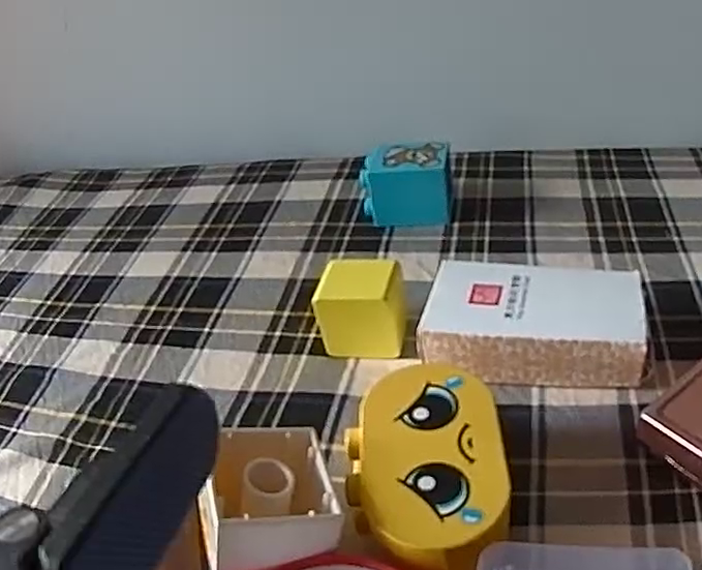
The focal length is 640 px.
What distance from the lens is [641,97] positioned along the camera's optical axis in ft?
1.077

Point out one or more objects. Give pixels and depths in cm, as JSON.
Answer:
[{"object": "cream hollow block", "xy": [272, 504], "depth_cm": 14.6}, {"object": "white-and-cork box", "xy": [532, 322], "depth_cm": 20.1}, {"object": "teal cube", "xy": [406, 184], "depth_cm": 29.5}, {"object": "yellow face block", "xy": [431, 465], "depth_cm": 15.7}, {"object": "yellow cube", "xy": [359, 307], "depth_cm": 22.5}]

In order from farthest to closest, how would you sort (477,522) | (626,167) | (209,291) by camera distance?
(626,167)
(209,291)
(477,522)

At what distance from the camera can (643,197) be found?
293 millimetres

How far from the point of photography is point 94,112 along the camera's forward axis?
1.376 feet

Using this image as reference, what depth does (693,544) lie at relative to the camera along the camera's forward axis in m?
0.149

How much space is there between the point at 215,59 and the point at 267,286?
0.174 meters

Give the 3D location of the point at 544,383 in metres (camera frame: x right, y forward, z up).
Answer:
(0.065, 0.207, -0.035)

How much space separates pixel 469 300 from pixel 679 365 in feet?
0.262

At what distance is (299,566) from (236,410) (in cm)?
8.9

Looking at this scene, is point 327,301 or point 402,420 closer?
point 402,420

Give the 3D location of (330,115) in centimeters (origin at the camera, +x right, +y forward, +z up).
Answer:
(-1.4, 38.1, 10.3)

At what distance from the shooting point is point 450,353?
0.212 m

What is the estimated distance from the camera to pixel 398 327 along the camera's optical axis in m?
0.229

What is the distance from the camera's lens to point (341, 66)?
0.361 meters

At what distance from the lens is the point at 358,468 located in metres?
0.167

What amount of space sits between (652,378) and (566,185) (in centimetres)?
14.1

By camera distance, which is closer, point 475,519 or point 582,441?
point 475,519
